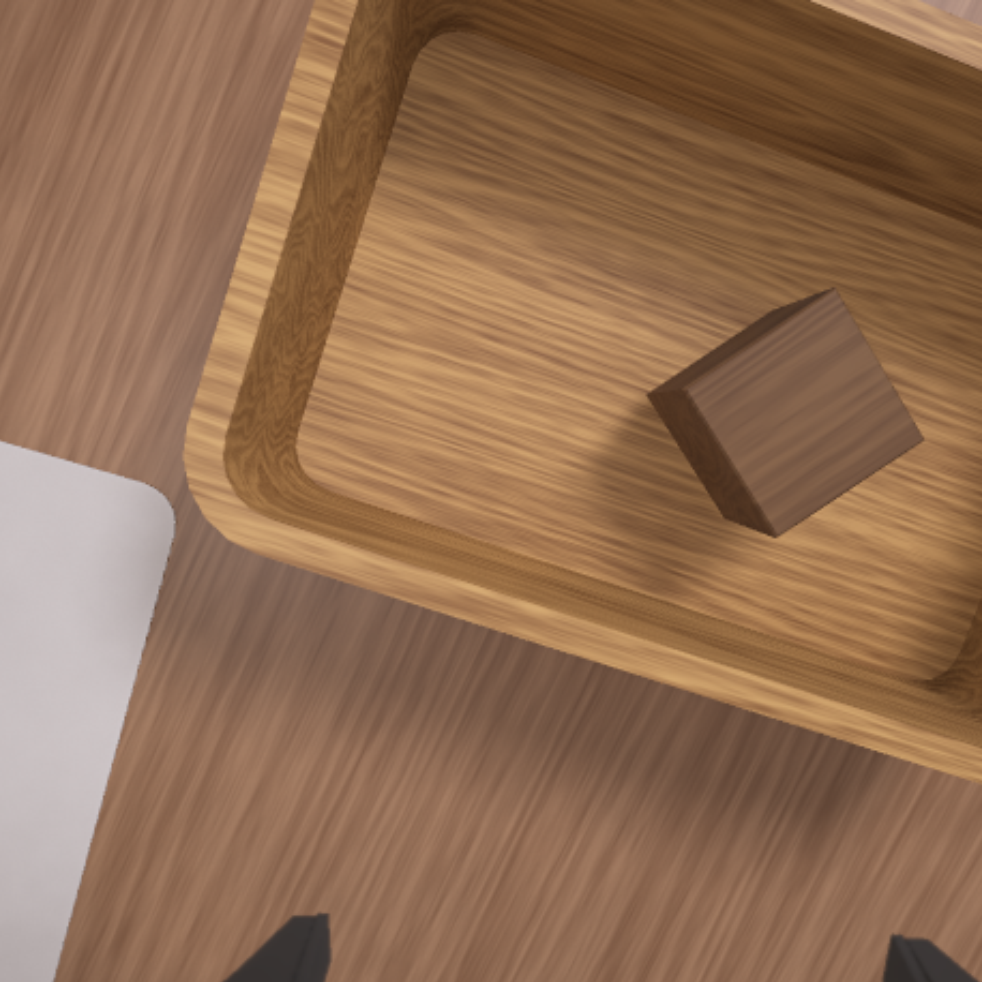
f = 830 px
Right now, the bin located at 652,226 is 0.192 meters from the gripper tips.
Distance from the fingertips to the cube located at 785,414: 0.136 meters.
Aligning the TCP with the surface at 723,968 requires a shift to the right.
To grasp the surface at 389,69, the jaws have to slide left.
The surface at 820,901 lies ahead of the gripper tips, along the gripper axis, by 0.140 meters.
